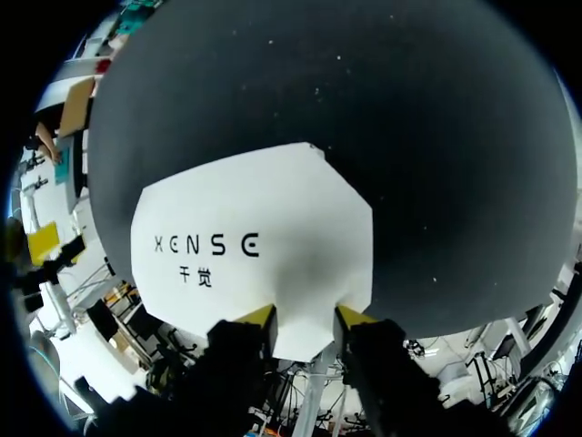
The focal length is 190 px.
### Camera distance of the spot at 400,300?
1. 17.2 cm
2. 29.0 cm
1. 17.2 cm

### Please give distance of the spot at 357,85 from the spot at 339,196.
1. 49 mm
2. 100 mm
2. 100 mm

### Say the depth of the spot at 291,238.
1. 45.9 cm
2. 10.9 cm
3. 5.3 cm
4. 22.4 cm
2. 10.9 cm

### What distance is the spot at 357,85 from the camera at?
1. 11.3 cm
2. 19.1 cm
1. 11.3 cm

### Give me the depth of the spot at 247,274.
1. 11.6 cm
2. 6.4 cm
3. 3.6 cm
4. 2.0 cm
1. 11.6 cm

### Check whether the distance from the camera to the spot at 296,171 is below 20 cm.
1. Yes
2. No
1. Yes

